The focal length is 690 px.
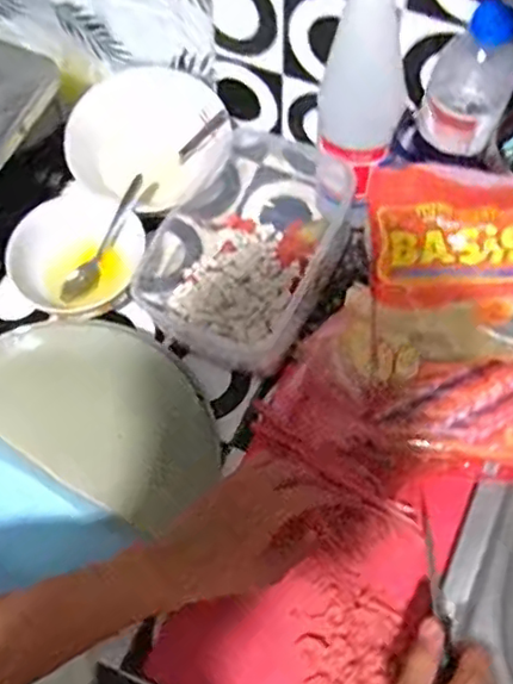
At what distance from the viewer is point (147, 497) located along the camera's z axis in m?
0.574

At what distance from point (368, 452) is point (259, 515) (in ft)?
0.425

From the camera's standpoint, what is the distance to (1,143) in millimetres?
591

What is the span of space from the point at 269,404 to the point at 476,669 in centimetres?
26.3

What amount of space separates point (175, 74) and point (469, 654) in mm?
555

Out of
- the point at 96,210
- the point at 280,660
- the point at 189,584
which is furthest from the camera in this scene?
the point at 96,210

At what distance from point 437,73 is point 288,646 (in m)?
0.453

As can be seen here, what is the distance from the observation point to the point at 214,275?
63.9cm

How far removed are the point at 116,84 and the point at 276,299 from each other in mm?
268

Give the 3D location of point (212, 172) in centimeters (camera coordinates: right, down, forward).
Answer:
(-4.0, -15.6, 65.0)

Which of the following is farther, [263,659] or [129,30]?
[129,30]

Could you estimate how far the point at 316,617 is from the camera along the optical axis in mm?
521

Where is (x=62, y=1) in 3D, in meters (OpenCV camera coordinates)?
(-0.185, -0.324, 0.689)

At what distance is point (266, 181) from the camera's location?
2.331ft

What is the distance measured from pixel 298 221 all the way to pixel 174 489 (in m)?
0.285

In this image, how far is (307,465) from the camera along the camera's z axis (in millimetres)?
525

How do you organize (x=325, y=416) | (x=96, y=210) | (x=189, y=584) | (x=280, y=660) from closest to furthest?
(x=189, y=584)
(x=280, y=660)
(x=325, y=416)
(x=96, y=210)

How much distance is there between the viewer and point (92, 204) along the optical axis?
2.087 ft

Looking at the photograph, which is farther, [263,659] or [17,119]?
[17,119]

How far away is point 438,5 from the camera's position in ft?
1.695

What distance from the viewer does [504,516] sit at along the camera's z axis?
0.541 m

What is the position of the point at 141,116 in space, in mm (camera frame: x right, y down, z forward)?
(-110, -217, 685)

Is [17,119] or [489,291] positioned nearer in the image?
[489,291]
